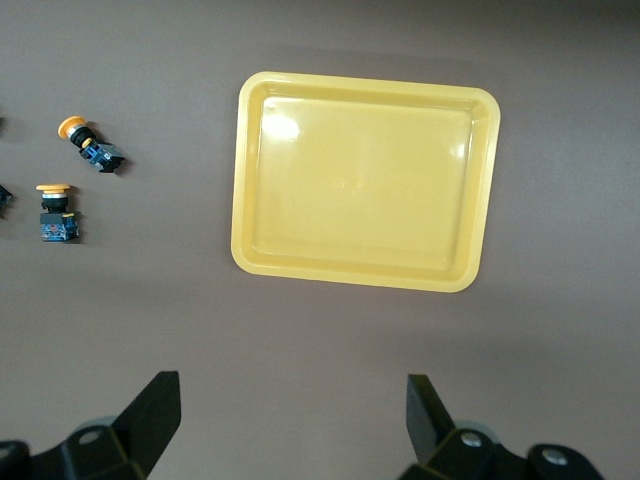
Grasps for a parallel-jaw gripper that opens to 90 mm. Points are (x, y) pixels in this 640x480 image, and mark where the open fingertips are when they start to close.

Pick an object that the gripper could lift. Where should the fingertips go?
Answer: [[82, 167], [111, 126]]

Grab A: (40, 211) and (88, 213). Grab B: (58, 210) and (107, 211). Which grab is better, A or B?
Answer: A

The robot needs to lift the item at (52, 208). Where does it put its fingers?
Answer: [[63, 245], [79, 195]]

